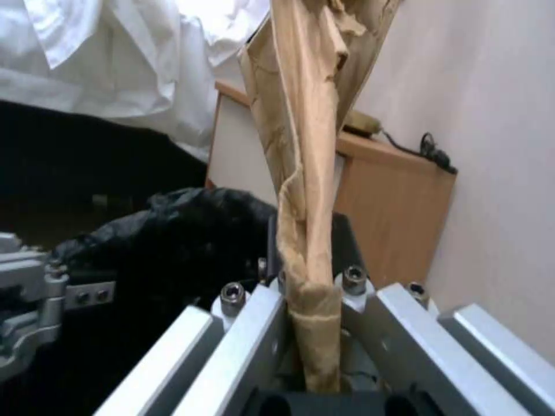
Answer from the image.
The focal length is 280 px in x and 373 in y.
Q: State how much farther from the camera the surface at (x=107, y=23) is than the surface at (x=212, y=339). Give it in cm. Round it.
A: approximately 36cm
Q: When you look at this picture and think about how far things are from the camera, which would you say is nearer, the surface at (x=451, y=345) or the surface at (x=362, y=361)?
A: the surface at (x=451, y=345)
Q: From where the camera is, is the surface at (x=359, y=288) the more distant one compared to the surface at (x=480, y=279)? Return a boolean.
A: false
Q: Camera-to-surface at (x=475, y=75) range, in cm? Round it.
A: approximately 52cm
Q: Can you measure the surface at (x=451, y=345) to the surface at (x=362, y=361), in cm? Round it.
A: approximately 3cm
